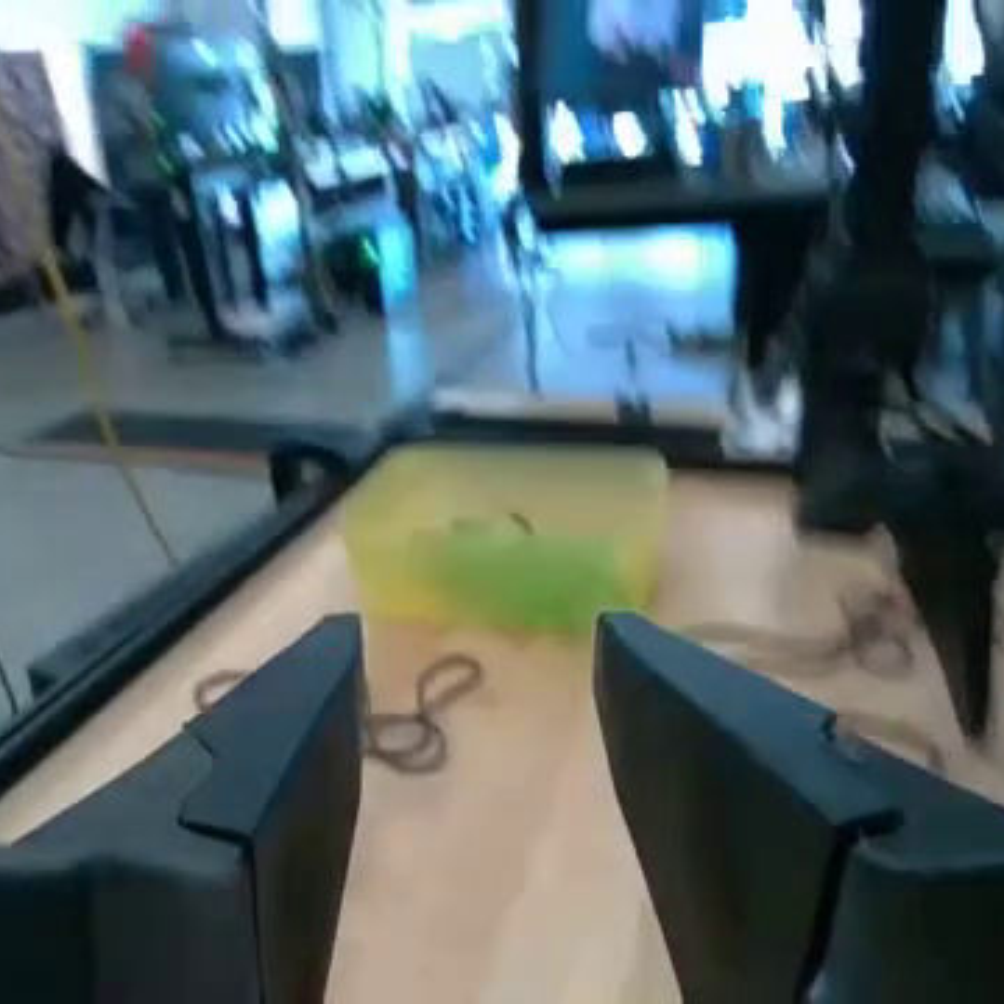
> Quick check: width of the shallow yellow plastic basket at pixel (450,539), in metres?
0.180
